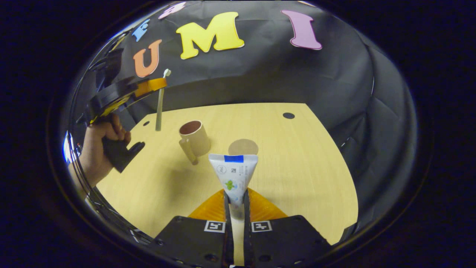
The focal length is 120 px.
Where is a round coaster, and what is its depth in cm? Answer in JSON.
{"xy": [243, 146], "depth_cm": 36.4}
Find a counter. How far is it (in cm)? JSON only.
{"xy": [298, 167], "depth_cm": 28.5}
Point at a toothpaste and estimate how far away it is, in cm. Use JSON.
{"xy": [232, 176], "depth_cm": 11.4}
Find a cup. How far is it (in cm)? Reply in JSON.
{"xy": [195, 137], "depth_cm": 29.9}
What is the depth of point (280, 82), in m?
0.50
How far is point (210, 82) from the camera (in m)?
0.54
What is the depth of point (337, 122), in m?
0.53
